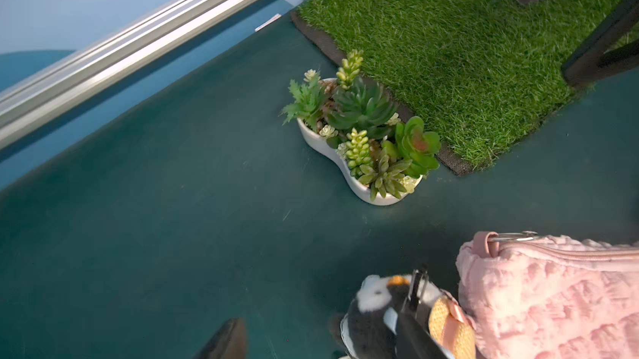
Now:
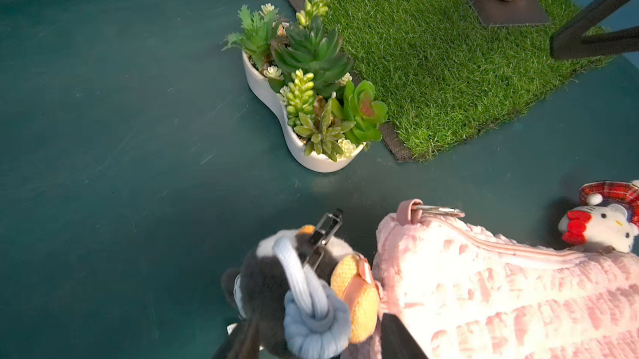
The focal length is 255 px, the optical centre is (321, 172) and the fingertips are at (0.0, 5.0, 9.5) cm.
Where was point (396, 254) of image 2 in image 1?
[482, 288]
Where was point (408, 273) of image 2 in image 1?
[497, 306]
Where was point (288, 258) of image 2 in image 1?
[388, 313]
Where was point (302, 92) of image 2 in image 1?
[359, 148]
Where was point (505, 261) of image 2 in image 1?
[600, 270]
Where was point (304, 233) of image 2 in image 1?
[395, 285]
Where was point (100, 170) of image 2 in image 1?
[210, 244]
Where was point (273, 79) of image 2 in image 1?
[329, 137]
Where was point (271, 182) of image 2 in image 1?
[344, 224]
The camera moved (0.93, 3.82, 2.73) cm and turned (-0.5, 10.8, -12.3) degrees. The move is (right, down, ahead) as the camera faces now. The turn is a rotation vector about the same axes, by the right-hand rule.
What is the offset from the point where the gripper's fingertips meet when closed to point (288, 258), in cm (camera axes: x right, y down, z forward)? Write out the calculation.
Match in image 1: (388, 313)
Lens distortion: small
Corrected for the turn = (388, 313) rotated by (0.5, -10.8, 12.3) degrees = (308, 313)
Parallax in y = 313 − 258 = 55 px
Pixels from centre = 313 − 172 = 141 px
Depth = (focal length × move down − pixels from centre × move ahead) / parallax = (255 × 3.82 − 141 × 2.73) / 55 = (974.1 − 384.93) / 55 = 589.17 / 55 = 10.7 cm
Right of the camera ≈ -1.4 cm
Down from the camera ≈ 3.3 cm
Offset = (right, down, depth) − fingertips = (-1.4, 3.3, 10.7) − (0.0, 5.0, 9.5) = (-1.4, -1.7, 1.2) cm
Between the fingers? no
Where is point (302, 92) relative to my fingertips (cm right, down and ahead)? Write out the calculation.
Match in image 1: (359, 148)
Lens distortion: small
Corrected for the turn = (359, 148) rotated by (0.5, -10.8, 12.3) degrees = (315, 149)
Parallax in y = 149 − 92 = 57 px
Pixels from centre = 149 − 172 = -23 px
Depth = (focal length × move down − pixels from centre × move ahead) / parallax = (255 × 3.82 − (-23) × 2.73) / 57 = (974.1 − (-62.79)) / 57 = 1036.89 / 57 = 18.2 cm
Right of the camera ≈ -1.3 cm
Down from the camera ≈ -5.4 cm
Offset = (right, down, depth) − fingertips = (-1.3, -5.4, 18.2) − (0.0, 5.0, 9.5) = (-1.3, -10.4, 8.7) cm
Between the fingers? no
